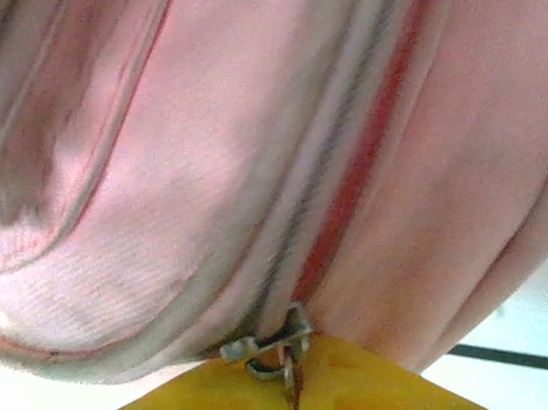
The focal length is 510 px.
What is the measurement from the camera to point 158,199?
10.0 cm

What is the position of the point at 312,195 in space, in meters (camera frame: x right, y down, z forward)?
(0.007, -0.002, 0.093)

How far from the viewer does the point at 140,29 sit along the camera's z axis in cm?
11.0

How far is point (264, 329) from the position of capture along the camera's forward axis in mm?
91

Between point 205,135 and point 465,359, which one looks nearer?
point 205,135

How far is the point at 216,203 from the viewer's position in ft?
0.313

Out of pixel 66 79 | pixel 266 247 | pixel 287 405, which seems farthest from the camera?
pixel 66 79

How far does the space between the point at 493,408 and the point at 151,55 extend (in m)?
0.141

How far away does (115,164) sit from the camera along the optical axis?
10.5 centimetres

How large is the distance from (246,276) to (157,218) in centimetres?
2.2

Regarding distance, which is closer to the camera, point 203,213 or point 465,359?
point 203,213

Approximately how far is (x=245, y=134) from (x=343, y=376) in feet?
0.154

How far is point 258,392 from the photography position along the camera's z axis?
0.238 feet

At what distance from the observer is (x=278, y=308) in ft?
0.301

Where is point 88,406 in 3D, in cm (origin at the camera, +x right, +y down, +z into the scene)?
(-7.9, 8.6, 21.8)

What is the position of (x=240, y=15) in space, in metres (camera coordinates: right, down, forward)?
(-0.007, -0.039, 0.102)

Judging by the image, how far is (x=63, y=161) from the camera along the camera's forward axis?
10.9 cm

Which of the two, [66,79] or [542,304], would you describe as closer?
[66,79]

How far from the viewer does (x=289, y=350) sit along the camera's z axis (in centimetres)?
8.5

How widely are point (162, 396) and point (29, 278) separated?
51 mm

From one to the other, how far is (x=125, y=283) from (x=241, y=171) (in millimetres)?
32

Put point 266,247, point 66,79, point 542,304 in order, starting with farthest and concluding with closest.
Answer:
point 542,304 > point 66,79 > point 266,247

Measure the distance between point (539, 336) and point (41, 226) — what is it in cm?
13.9
